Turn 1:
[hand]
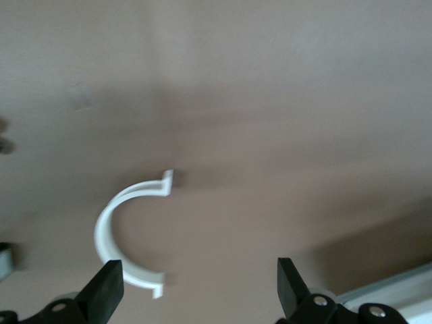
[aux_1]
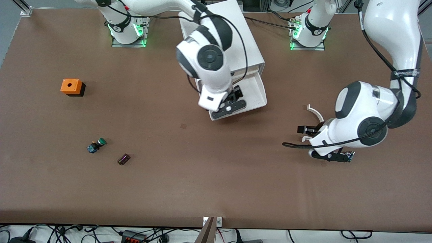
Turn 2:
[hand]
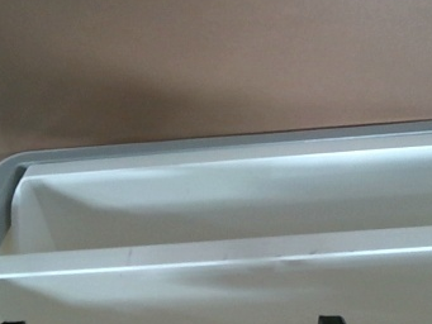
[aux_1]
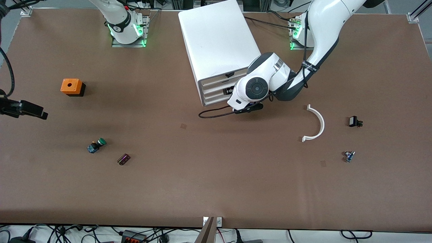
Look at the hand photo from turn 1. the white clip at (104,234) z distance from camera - 359 mm
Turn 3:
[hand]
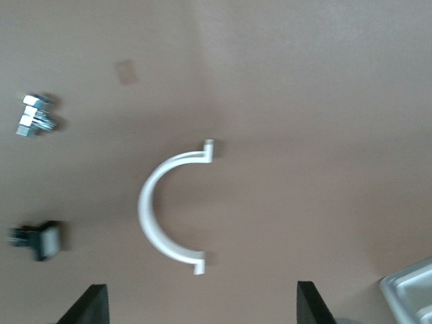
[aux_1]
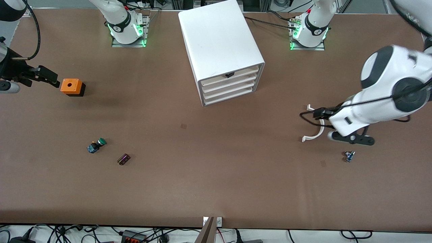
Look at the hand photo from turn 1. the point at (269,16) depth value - 286 mm
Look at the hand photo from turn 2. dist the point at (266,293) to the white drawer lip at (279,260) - 18 mm
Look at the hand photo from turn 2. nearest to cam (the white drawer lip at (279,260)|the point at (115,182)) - The white drawer lip at (279,260)
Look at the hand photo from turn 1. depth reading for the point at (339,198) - 371 mm
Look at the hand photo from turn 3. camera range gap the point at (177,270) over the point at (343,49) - 91 mm
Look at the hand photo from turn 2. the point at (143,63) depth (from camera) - 241 mm
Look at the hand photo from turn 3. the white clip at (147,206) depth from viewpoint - 449 mm
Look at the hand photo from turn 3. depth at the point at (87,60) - 411 mm
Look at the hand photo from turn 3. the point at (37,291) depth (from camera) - 506 mm
